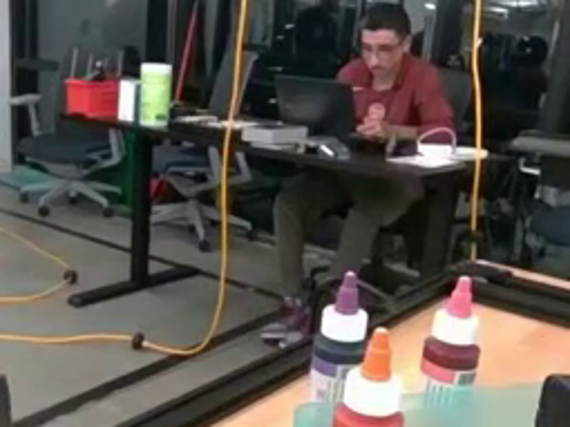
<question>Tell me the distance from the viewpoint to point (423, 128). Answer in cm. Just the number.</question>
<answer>254.6</answer>
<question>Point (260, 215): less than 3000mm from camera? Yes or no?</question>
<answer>No</answer>
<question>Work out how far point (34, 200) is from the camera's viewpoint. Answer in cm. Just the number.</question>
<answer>419.3</answer>
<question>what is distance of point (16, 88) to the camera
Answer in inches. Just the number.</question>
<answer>175.2</answer>
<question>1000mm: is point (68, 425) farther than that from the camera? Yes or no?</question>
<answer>Yes</answer>
